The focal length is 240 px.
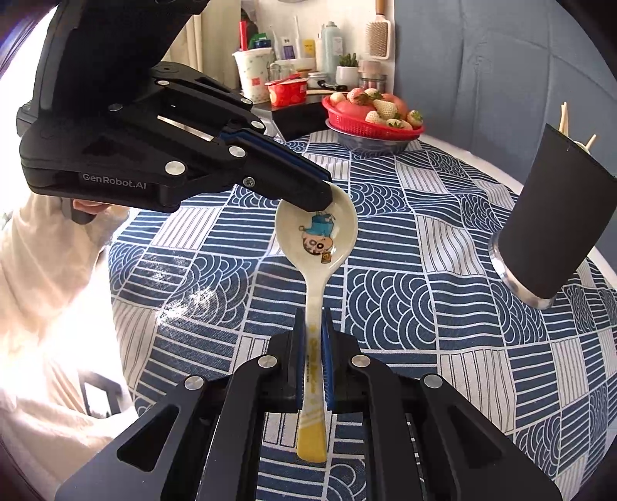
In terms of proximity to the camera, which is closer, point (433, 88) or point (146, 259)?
point (146, 259)

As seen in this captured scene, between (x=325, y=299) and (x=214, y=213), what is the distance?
0.171 metres

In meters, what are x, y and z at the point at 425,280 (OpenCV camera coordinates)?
(0.104, 0.021, 0.191)

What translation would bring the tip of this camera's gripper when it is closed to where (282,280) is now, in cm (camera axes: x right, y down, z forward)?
(-2.2, -1.7, 6.5)

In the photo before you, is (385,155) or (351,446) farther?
(385,155)

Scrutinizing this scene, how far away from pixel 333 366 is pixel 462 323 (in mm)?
145

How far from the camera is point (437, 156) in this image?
36.8cm

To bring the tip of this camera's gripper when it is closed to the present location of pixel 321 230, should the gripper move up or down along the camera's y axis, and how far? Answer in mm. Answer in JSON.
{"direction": "up", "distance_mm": 50}

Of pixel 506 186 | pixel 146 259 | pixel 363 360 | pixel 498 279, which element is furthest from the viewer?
pixel 506 186

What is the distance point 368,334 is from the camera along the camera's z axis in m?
0.162

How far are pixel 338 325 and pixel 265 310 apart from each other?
0.056 m

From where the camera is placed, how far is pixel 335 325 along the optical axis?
0.553 ft

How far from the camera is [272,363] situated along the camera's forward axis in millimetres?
76

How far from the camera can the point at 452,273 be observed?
19.2 cm

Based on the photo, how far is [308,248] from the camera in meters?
0.117

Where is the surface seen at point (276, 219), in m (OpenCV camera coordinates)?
(-0.016, -0.019, 0.120)

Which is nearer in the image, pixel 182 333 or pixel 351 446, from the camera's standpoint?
pixel 351 446

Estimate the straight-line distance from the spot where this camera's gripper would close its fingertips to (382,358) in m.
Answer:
0.064

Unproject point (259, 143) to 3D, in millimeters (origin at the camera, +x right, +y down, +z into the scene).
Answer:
(-22, -52, 98)

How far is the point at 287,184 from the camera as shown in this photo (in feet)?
0.329

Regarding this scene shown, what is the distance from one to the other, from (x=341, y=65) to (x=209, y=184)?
649mm

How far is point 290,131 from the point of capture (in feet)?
1.378

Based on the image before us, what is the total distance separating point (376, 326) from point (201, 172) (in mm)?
151

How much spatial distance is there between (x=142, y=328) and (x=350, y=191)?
27.3 centimetres

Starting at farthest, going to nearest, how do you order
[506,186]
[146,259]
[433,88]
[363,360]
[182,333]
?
[433,88]
[506,186]
[146,259]
[182,333]
[363,360]

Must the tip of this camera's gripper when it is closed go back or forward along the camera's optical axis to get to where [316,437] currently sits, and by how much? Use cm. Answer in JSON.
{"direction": "back", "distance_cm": 5.0}

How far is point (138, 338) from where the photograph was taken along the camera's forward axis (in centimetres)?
15.5
